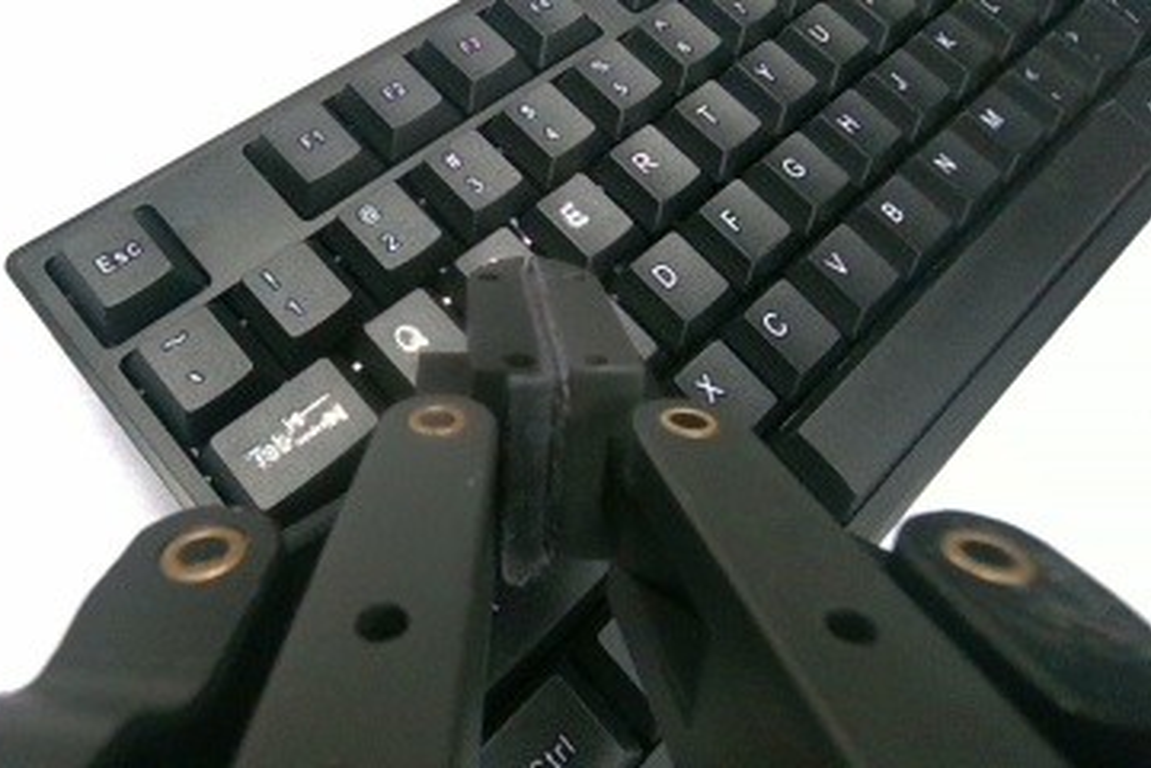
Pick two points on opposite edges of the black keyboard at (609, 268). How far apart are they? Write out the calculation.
Real span ≈ 20.3 cm
Edges: (14, 272), (1104, 266)
Span in pixels = √((1104 − 14)² + (272 − 266)²) = 1090 px
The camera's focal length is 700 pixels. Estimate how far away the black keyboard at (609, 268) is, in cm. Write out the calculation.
Depth = focal length × real span / span in pixels = 700 × 20.3 / 1090 = 13.0 cm
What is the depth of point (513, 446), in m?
0.084
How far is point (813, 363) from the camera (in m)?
0.117
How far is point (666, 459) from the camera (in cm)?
7.2
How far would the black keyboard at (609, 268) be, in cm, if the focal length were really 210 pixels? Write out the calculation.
Depth = focal length × real span / span in pixels = 210 × 20.3 / 1090 = 3.9 cm
